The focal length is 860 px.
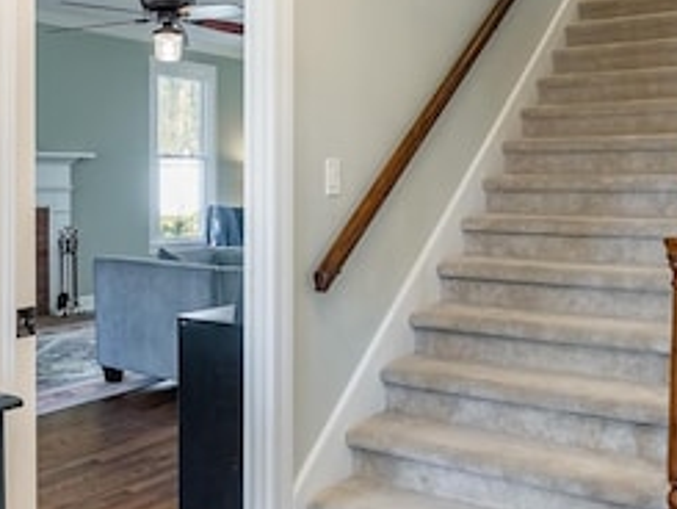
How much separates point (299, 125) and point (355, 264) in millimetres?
591

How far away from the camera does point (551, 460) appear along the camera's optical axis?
2.71 m

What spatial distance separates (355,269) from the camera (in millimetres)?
3063

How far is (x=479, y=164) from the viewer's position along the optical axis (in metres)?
3.88

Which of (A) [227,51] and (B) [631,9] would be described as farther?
(A) [227,51]

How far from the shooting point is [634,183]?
360 centimetres

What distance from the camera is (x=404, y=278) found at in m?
3.37

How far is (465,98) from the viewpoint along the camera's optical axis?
12.2 ft

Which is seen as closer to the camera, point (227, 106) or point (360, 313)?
point (360, 313)

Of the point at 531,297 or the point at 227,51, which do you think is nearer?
the point at 531,297

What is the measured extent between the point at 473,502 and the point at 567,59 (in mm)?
2669

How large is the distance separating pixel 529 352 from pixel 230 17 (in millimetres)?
4500

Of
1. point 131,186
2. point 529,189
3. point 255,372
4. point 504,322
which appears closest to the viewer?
point 255,372

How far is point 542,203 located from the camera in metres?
3.83

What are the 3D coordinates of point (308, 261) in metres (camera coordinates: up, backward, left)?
(-0.02, -2.80, 0.10)

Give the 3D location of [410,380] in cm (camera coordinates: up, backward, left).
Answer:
(-45, -315, -26)

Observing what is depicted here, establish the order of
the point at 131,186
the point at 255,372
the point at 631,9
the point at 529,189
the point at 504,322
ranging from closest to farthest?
the point at 255,372, the point at 504,322, the point at 529,189, the point at 631,9, the point at 131,186

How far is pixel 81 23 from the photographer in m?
7.44

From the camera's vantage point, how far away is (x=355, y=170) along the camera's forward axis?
3.00 meters

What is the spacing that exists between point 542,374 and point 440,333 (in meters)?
0.45

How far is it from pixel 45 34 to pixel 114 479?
5.16 metres

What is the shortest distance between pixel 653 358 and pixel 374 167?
1.16 m

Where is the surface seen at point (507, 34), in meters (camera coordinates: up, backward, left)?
(1.06, -4.05, -0.81)
